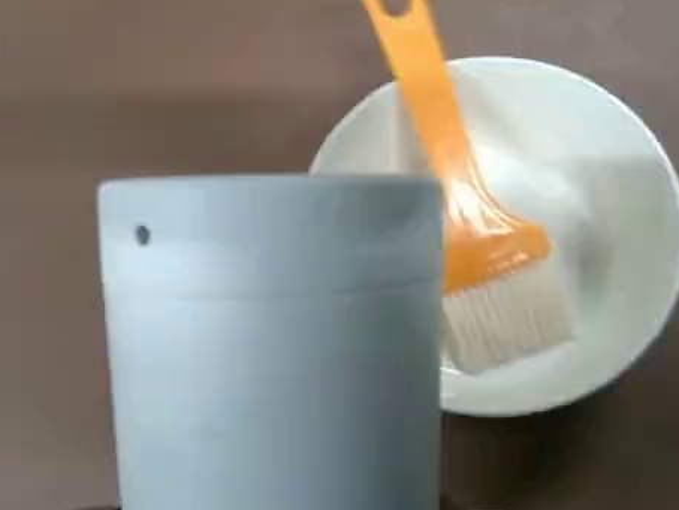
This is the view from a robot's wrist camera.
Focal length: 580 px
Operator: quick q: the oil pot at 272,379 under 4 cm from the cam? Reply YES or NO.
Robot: NO
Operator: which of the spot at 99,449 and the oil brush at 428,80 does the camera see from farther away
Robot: The more distant is the spot at 99,449.
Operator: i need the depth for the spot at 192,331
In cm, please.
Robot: Maybe 7.9 cm.
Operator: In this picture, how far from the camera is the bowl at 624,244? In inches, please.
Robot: Looks like 7.3 in.
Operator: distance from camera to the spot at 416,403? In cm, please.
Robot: 9.2 cm.
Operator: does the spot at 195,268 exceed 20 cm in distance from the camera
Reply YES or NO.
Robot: NO
